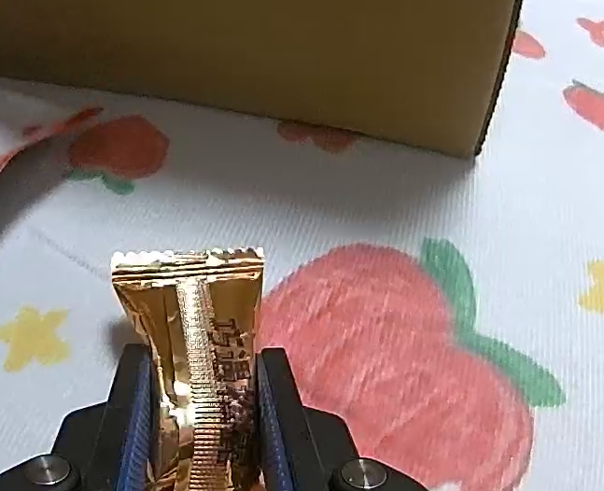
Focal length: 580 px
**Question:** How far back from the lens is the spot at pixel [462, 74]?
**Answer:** About 6.2in.

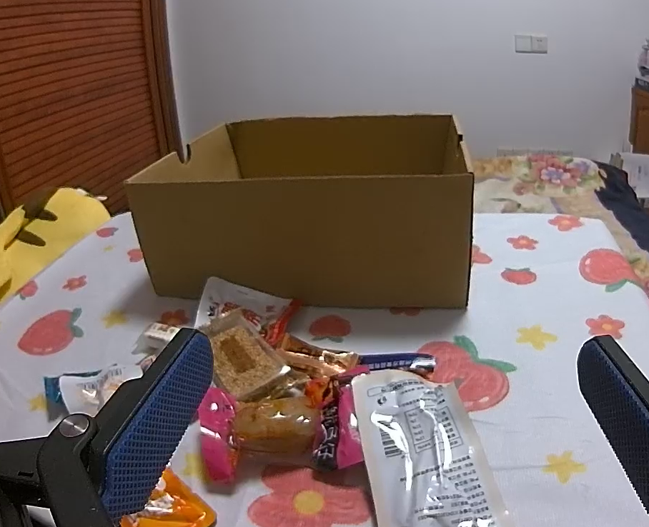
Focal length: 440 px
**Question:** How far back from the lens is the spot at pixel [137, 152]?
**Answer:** About 50.4in.

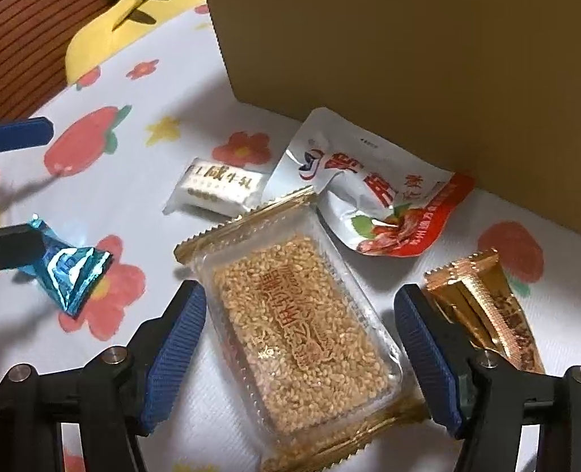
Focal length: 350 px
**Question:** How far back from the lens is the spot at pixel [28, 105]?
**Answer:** About 22.0in.

